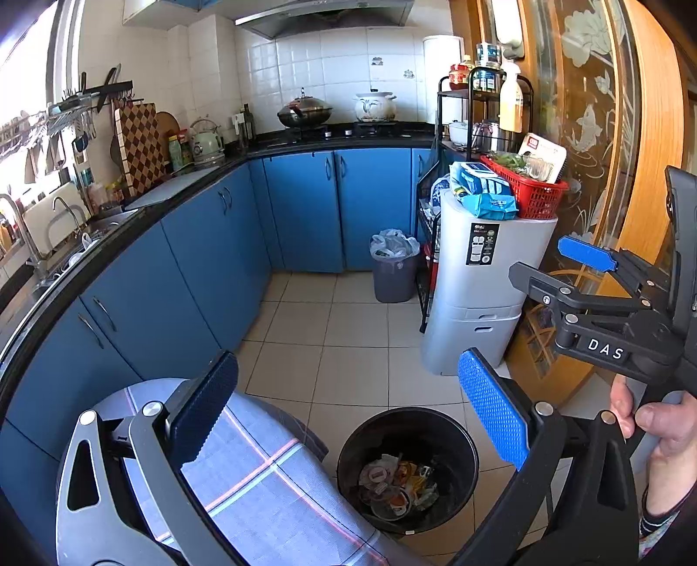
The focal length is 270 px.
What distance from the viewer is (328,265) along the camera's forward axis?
5.138ft

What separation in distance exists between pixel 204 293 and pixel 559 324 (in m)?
1.049

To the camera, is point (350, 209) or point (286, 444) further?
point (350, 209)

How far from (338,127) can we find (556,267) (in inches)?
53.14

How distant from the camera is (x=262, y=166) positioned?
1.242 m

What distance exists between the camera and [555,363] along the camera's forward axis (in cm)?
63.8

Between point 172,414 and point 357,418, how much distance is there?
970 mm

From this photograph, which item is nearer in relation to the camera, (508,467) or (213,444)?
(213,444)

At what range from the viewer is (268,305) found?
1444 mm

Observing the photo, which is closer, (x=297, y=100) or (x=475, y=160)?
(x=475, y=160)

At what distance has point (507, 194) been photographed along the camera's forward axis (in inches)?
22.53

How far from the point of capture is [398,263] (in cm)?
122.2

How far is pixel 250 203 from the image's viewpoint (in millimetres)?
1272

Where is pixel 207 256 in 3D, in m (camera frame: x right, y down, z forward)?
(-0.538, -0.093, 0.935)

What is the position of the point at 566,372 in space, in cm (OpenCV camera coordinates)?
(66.1, 27.7, 57.4)

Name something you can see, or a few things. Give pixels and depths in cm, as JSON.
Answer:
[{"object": "red basket", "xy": [532, 192], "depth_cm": 52.4}, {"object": "tall white container", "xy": [479, 296], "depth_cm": 76.9}, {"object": "black bin", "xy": [407, 468], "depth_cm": 47.3}, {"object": "grey bin", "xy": [394, 272], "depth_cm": 125.8}, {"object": "checked cloth", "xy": [262, 475], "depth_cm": 26.8}]

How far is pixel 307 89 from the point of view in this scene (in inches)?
55.33

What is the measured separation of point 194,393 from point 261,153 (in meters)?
1.374
